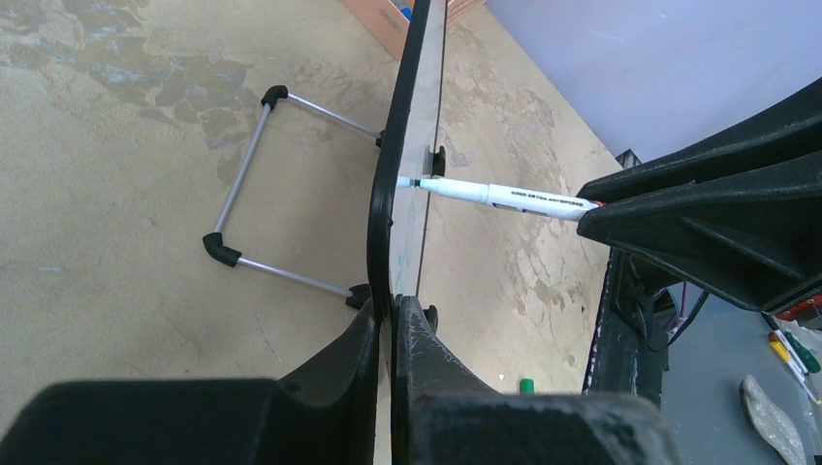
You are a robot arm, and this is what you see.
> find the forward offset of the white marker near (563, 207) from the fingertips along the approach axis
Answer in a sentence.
Moving straight along its axis, the tool tip reaches the level of the white marker near (563, 207) after 46 mm.
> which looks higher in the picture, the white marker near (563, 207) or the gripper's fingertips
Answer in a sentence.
In the picture, the white marker near (563, 207) appears higher than the gripper's fingertips.
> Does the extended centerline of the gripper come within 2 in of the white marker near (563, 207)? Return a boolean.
false
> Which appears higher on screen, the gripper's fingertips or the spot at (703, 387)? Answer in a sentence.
In the photo, the gripper's fingertips appear higher than the spot at (703, 387).
